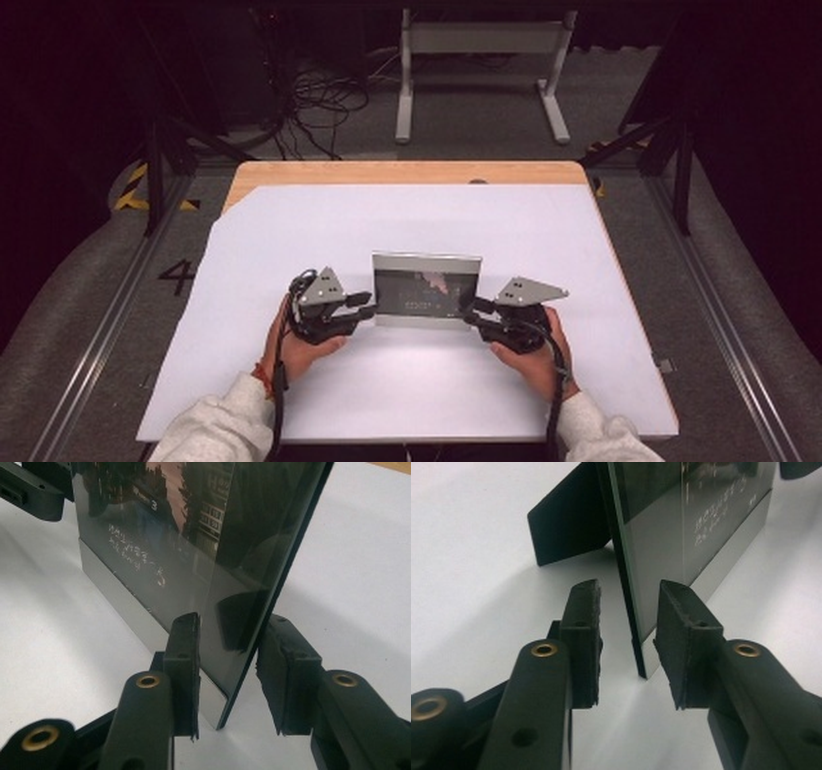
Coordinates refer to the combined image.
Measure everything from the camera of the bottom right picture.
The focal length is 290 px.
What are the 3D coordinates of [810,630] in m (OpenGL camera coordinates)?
(0.113, -0.008, -0.171)

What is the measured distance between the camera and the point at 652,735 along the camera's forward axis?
133 mm

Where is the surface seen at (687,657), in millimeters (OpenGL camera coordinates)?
(19, -11, -79)

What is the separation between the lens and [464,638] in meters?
0.160

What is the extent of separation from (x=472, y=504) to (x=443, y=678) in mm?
156

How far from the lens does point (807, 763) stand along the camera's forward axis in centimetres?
4.5

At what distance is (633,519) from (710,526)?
7.6 cm

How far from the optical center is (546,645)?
0.076 m

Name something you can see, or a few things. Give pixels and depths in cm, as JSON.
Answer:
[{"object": "black back leg", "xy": [570, 513], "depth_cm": 17.7}]

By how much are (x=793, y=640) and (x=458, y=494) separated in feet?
0.890

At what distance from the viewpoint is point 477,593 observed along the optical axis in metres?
0.179

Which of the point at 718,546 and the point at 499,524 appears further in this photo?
the point at 499,524

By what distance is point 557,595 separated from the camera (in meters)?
0.181

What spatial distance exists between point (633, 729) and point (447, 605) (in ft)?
0.425

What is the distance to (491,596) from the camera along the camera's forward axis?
17.9 centimetres

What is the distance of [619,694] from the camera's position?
0.471 ft

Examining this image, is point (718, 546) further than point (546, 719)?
Yes

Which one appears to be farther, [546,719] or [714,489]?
[714,489]
